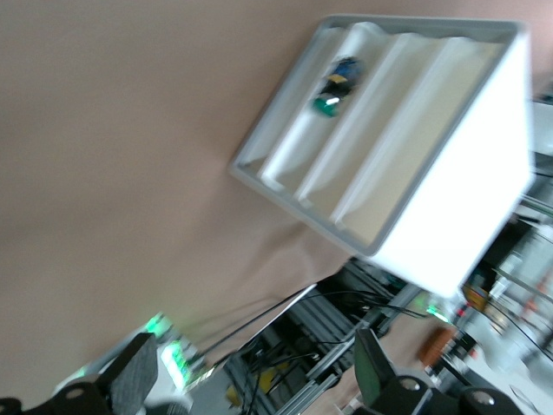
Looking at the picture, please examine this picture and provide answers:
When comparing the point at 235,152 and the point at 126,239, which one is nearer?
the point at 126,239

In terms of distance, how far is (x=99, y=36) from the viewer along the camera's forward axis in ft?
1.19

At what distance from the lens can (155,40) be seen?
397 mm

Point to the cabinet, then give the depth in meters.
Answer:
(450, 173), 0.375 meters

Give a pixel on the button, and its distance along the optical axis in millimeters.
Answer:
[326, 103], 448 millimeters

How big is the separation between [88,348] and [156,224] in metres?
0.23

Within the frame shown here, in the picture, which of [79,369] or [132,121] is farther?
[79,369]

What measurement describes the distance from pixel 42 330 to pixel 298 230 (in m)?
0.47

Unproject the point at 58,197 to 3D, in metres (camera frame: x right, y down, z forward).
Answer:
(-0.266, -0.012, 0.410)

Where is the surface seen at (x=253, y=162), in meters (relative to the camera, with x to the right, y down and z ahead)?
(-0.035, -0.068, 0.518)

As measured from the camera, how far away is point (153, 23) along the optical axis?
1.273ft

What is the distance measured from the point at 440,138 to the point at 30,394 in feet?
2.19

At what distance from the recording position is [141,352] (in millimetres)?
134

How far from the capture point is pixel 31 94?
35.1 centimetres

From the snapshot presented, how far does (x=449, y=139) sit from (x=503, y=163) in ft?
0.61

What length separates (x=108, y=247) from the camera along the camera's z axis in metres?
0.48

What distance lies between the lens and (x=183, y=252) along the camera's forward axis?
1.840 ft

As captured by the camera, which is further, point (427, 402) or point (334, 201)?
point (334, 201)

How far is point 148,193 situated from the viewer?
1.565 feet
